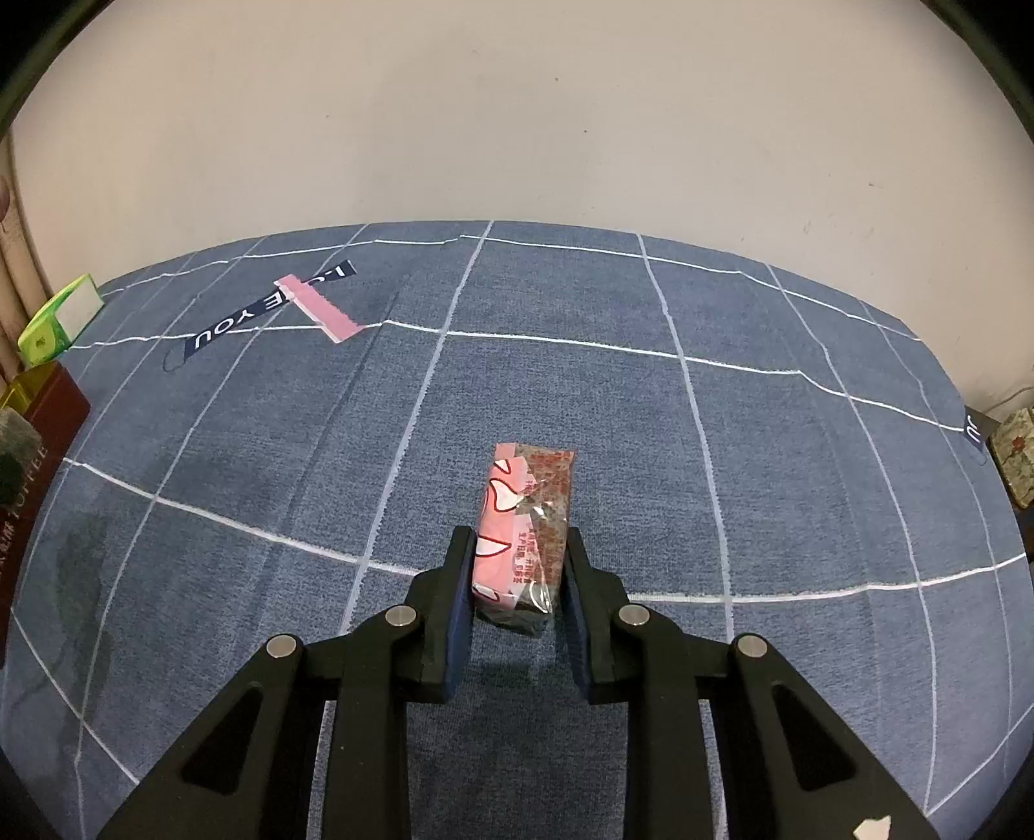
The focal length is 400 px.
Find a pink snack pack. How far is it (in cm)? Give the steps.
Pixel: (522, 529)
Opposite edges: (478, 532), (565, 544)
Size in the image = sqrt((565 - 478)^2 + (544 - 532)^2) = 88 px
Actual size: about 2.3 cm
Distance = focal length * actual size / size in the image = 400 * 2.3 / 88 = 10.5 cm
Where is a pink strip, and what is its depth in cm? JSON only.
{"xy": [307, 298], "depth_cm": 23.5}
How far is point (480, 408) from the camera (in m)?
0.171
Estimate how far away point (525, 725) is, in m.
0.093
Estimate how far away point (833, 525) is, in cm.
13.2
